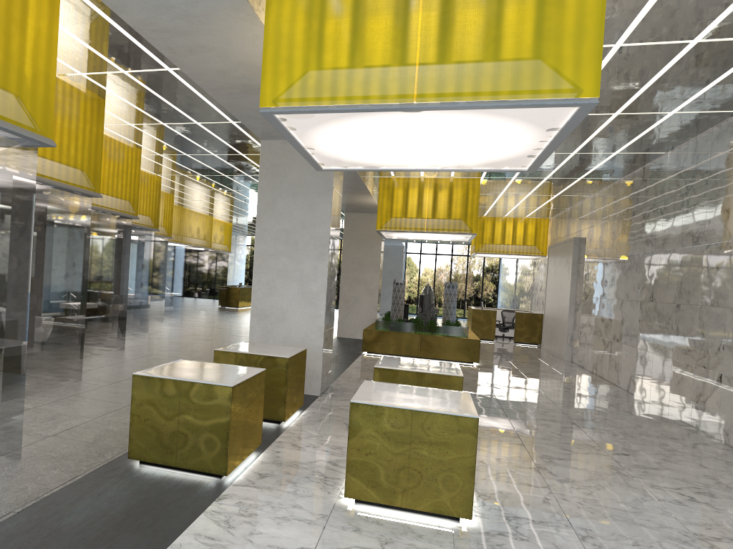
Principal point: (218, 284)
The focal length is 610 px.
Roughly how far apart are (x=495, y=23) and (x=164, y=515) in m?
5.63

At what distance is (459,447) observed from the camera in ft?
20.4

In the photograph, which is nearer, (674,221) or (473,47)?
(473,47)

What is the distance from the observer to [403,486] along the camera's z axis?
6404 mm

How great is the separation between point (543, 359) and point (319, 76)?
20431mm

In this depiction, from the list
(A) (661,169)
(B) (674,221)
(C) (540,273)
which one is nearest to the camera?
(B) (674,221)

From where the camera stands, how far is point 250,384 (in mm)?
7785

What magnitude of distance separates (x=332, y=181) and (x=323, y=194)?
12.4 inches

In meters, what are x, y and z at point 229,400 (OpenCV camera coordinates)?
(0.13, 1.35, 7.04)

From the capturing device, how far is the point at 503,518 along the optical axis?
21.5 feet

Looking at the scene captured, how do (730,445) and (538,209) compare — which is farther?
(538,209)

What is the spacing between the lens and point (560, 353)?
2346cm

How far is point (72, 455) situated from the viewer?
25.5ft

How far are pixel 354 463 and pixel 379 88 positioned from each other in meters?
3.89

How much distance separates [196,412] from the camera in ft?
23.5

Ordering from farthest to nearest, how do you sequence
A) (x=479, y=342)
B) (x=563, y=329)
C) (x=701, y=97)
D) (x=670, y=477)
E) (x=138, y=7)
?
(x=563, y=329), (x=479, y=342), (x=701, y=97), (x=670, y=477), (x=138, y=7)

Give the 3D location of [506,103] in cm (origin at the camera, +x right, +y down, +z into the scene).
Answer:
(263, -164, 555)

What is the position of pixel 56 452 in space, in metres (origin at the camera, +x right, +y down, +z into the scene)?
(-2.09, 2.17, 7.86)

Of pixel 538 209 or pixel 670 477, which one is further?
pixel 538 209

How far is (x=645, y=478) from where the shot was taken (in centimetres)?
833

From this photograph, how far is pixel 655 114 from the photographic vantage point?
11.3m

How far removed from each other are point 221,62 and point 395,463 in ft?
18.6

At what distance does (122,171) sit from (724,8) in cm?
1296
